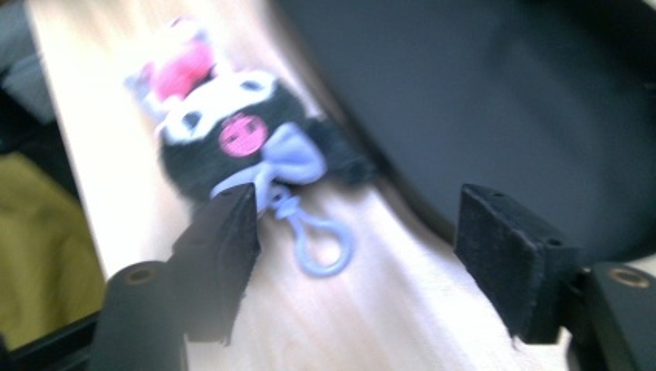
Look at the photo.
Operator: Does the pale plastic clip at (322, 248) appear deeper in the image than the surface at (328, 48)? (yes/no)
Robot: No
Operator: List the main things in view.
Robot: Plush toy with clip, black tray or pan, light wooden surface, gripper fingers
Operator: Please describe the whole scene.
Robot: A black and white plush toy with a pink nose, a pale purple bow and a plastic clip lies on a light wooden surface. A large black tray or pan sits beside it, and dark gripper fingers reach in from the bottom of the view. The picture is rather blurry.
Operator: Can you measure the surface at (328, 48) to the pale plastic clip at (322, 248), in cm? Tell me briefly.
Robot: approx 12.5cm
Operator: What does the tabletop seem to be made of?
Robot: It seems to be made of light-coloured wood or a wood-look material.
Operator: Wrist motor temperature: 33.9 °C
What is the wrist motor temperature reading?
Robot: 33.9 °C
